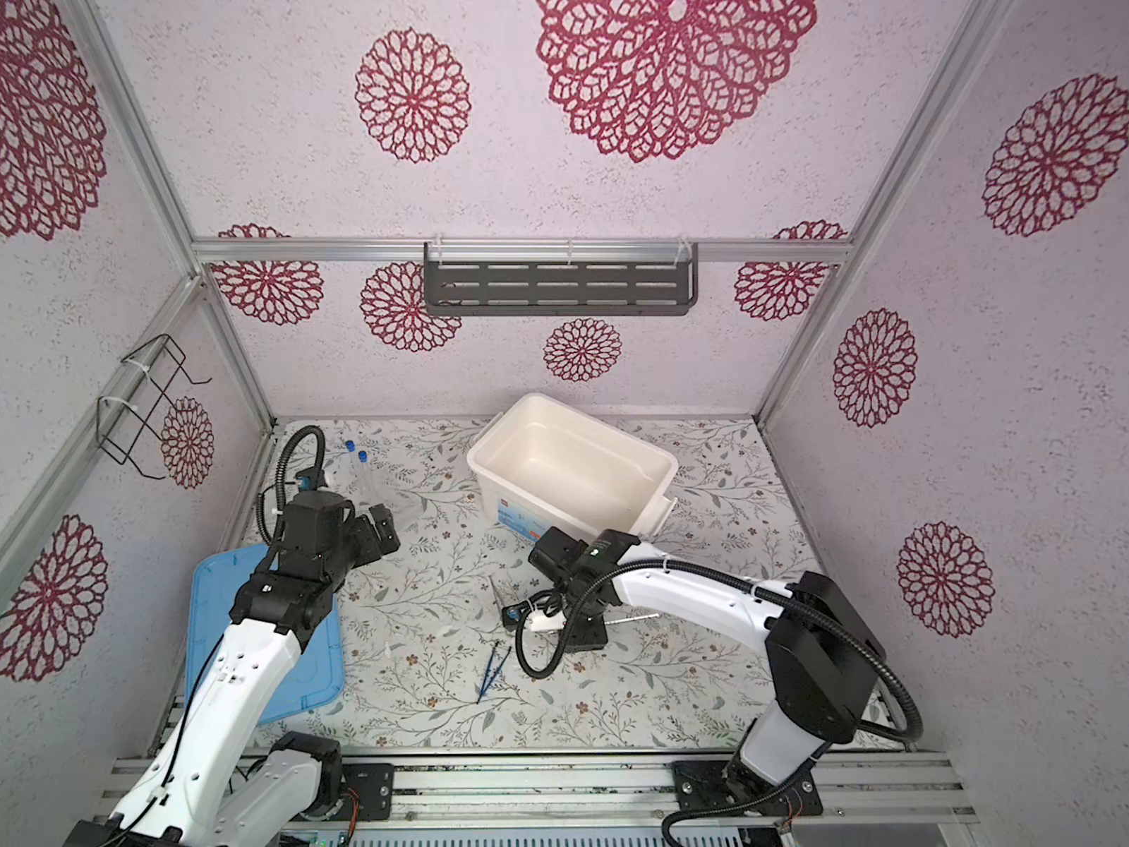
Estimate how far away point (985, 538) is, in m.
0.733
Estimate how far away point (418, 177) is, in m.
0.869
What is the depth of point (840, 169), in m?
0.862
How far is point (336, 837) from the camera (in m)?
0.729
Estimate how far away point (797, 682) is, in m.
0.459
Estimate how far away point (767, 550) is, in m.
1.021
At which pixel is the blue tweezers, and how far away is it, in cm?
(487, 679), 85.8 cm
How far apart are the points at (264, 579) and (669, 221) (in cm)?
86.9
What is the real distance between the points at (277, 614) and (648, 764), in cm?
59.8
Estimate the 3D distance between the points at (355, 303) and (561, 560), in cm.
67.9
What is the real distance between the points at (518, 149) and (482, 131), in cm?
6.4
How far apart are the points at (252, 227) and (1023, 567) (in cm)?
126.8
